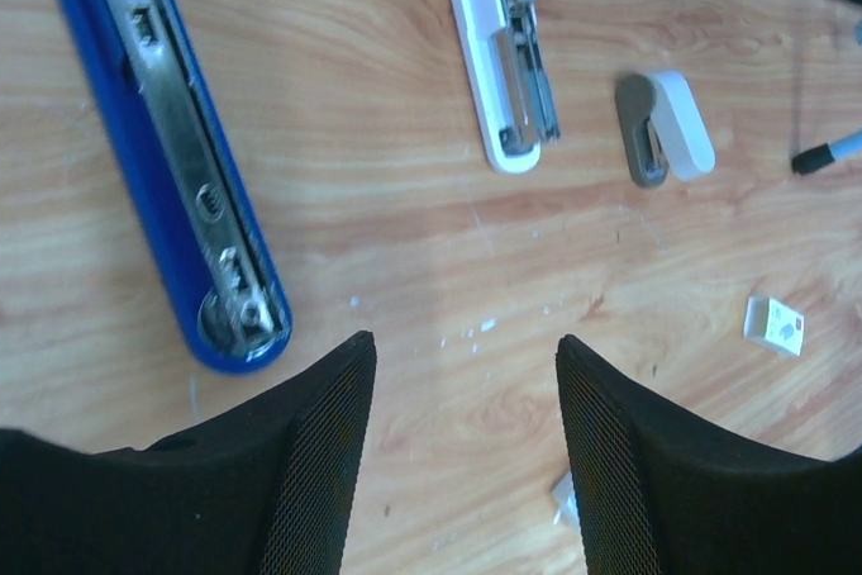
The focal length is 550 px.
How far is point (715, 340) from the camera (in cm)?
37.7
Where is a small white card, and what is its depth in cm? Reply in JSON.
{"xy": [775, 324], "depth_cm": 39.2}
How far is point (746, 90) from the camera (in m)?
0.400
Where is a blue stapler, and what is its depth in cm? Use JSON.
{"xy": [171, 147], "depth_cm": 16.4}
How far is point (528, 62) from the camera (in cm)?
24.4
